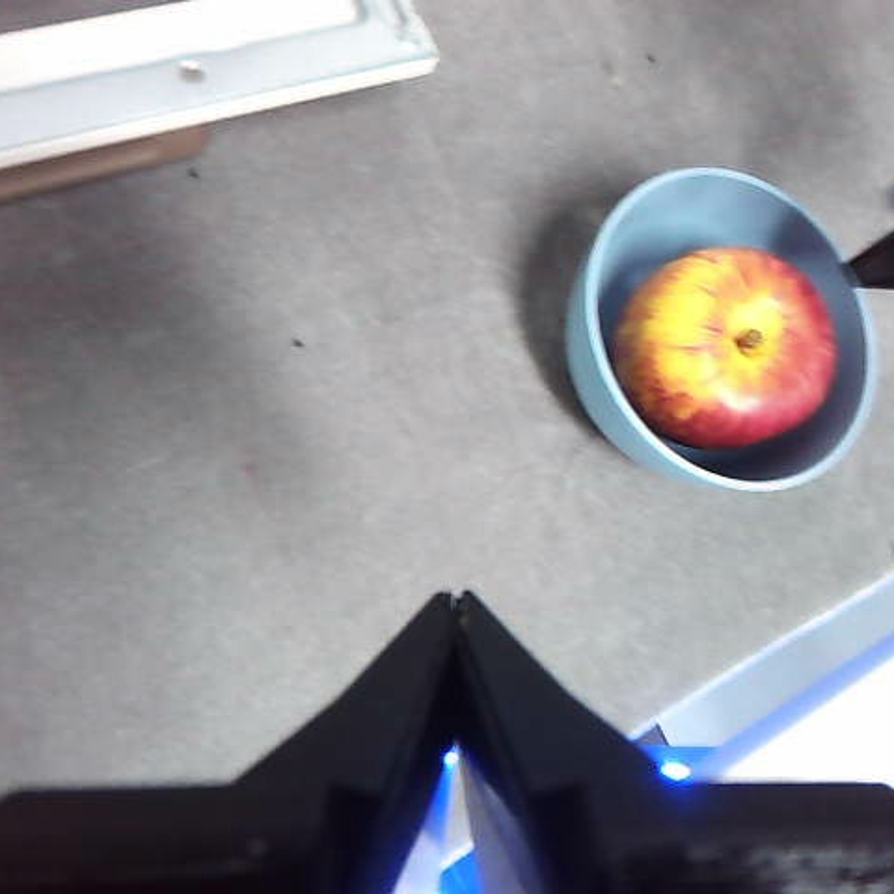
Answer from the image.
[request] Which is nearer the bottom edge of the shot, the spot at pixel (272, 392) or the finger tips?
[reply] The finger tips are nearer the bottom of the shot than the spot at pixel (272, 392).
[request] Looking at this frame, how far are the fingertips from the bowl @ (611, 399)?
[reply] Straight-line range from the fingertips to the bowl @ (611, 399): 17.3 centimetres.
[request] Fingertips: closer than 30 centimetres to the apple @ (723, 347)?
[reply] yes
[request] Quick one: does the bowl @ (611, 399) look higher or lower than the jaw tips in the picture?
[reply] In the picture, the bowl @ (611, 399) appears higher than the jaw tips.
